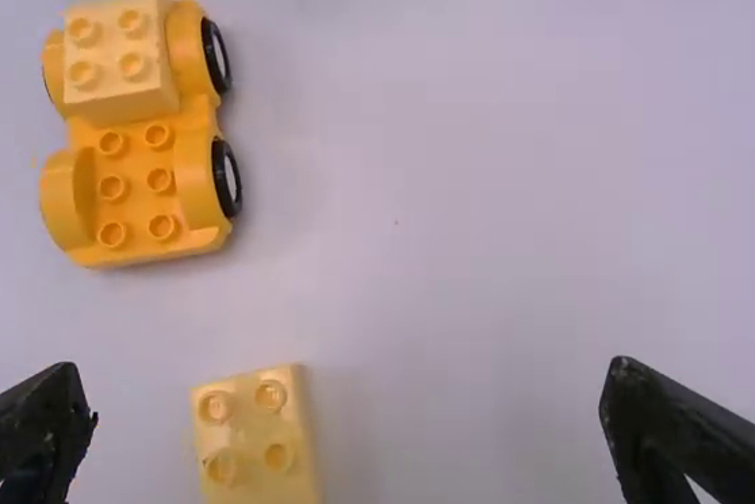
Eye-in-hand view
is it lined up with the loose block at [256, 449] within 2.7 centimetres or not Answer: no
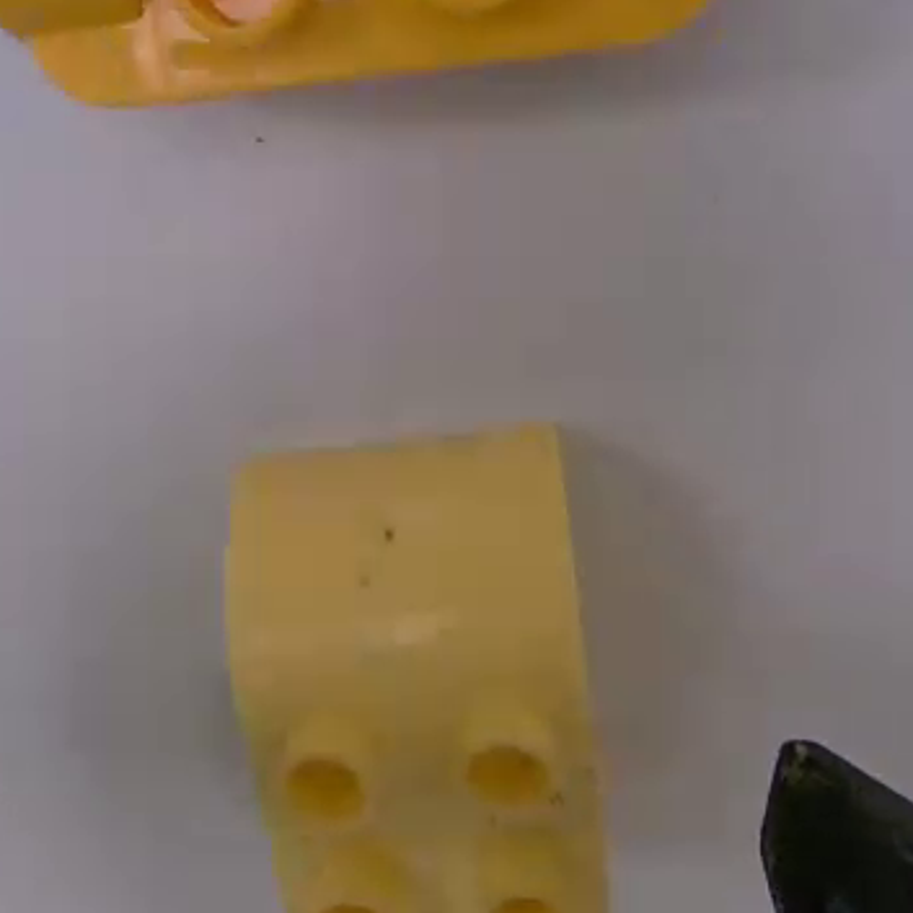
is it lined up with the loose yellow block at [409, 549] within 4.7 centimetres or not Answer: yes
